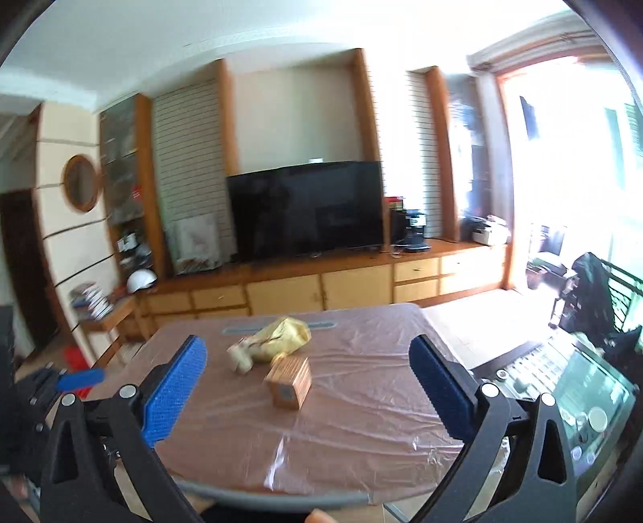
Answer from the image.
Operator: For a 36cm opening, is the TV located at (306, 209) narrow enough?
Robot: No.
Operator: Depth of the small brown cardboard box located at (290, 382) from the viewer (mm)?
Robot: 316mm.
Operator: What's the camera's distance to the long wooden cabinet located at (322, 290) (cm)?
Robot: 187.1cm.
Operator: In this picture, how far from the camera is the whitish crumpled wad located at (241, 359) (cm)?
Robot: 40.5cm.
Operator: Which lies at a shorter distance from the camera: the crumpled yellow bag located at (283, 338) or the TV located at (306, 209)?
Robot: The crumpled yellow bag.
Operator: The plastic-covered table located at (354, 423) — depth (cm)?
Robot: 29.3cm.
